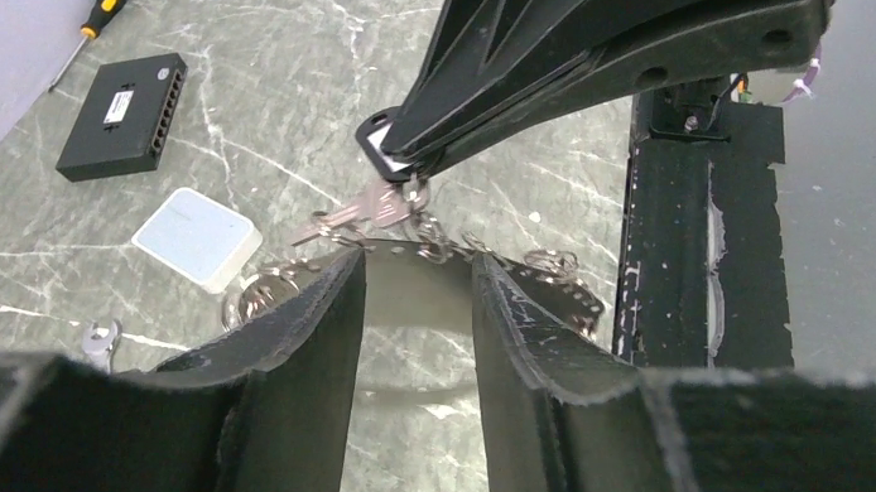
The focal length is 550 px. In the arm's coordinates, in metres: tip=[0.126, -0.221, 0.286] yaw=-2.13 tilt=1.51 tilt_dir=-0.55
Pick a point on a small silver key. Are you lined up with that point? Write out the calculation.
Small silver key: pixel (380, 207)
Going straight down, the gripper lands at: (492, 457)
Offset right in the picture ≈ -0.014 m
Offset up in the picture ≈ 0.024 m
Picture right, in the arm's axes = (cos(yaw), sin(yaw)) = (cos(-2.13), sin(-2.13)) = (-0.531, -0.848)
Picture up, in the arm's axes = (-sin(yaw), cos(yaw)) = (0.848, -0.531)
Move = offset right × picture right + offset up × picture up = -0.014 × (-0.531, -0.848) + 0.024 × (0.848, -0.531) = (0.028, -0.001) m
Goal = tip + move = (0.126, -0.221) + (0.028, -0.001) = (0.154, -0.222) m
Length of the move = √(0.028² + (-0.001)²) = 0.028 m
Lined up (within 0.02 m)? 0.028 ≥ 0.02, so no
